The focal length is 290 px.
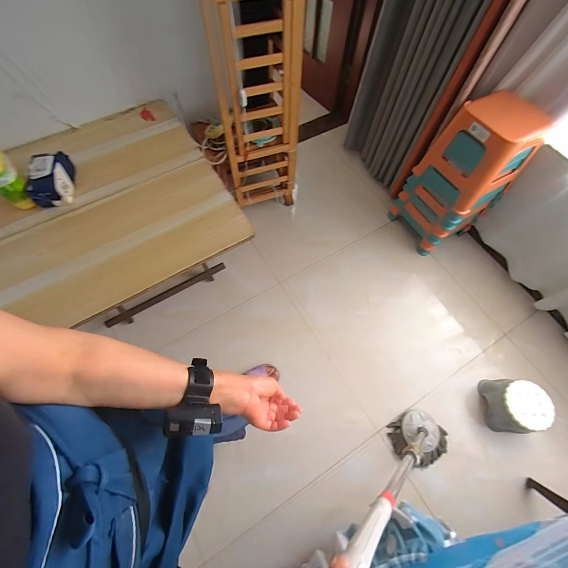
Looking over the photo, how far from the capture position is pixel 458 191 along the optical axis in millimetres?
1170

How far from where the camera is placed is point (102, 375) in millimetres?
328

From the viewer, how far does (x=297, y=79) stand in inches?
40.67

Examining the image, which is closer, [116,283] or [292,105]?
[116,283]

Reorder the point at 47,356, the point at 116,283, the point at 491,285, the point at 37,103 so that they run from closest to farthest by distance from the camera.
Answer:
the point at 47,356
the point at 116,283
the point at 37,103
the point at 491,285

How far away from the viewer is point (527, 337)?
1.301 meters

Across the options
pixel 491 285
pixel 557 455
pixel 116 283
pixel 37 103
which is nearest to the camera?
pixel 116 283

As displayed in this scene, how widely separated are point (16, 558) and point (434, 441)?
50.34 inches

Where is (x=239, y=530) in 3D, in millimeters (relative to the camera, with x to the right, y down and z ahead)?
(-161, 898, 1047)

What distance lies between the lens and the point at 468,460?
3.817 ft

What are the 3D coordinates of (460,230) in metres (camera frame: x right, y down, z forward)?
(0.877, -0.267, 1.428)

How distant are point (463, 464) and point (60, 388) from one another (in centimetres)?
141.9

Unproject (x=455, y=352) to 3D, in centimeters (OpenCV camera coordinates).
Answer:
(79.0, 31.5, 132.4)

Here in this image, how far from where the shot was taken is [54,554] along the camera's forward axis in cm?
23.6

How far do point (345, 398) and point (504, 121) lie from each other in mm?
1153

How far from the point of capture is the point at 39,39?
0.864m

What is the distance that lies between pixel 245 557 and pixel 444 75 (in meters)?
1.853

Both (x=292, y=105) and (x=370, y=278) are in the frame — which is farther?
(x=370, y=278)

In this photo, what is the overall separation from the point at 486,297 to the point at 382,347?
0.571 meters

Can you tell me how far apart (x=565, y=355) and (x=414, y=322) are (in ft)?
2.079

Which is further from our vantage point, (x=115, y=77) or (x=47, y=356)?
(x=115, y=77)

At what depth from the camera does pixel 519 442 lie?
3.825ft

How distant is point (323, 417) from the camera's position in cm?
118.2
